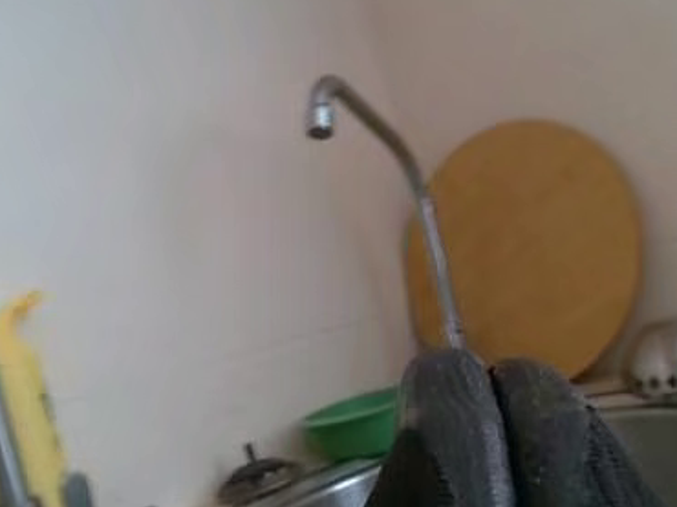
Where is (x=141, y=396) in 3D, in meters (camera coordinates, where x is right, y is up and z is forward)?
(-0.155, -0.115, 0.611)

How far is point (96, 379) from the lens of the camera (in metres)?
0.587

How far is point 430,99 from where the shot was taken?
873mm

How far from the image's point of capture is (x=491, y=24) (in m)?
0.816

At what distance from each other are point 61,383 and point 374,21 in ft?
1.878

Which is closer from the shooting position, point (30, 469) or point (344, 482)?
point (30, 469)

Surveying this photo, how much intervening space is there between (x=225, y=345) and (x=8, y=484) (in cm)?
26.2

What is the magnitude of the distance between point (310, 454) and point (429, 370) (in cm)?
62.7

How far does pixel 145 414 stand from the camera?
60.9 centimetres

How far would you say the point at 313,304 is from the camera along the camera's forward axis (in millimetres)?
760

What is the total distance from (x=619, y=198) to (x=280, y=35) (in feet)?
1.319

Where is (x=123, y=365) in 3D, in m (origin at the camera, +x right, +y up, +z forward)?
(-0.167, -0.089, 0.606)

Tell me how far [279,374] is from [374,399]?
10.2 centimetres

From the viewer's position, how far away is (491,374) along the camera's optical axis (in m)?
0.086

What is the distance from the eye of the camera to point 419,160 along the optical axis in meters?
0.889

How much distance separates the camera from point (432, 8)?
0.865 meters

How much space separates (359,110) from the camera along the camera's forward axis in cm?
69.3

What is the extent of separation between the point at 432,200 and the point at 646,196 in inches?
9.47

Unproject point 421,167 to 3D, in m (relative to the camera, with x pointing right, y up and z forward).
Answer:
(0.100, 0.101, 0.886)
